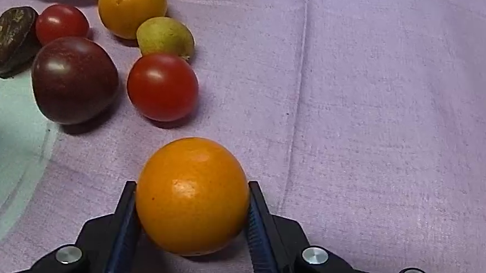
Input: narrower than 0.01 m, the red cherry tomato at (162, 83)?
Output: no
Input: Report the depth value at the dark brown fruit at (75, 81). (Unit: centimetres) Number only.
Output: 13.4
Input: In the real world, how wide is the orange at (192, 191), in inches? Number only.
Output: 1.4
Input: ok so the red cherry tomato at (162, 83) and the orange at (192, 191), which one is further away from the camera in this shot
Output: red cherry tomato
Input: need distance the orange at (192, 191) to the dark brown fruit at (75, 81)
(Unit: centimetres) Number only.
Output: 7.0
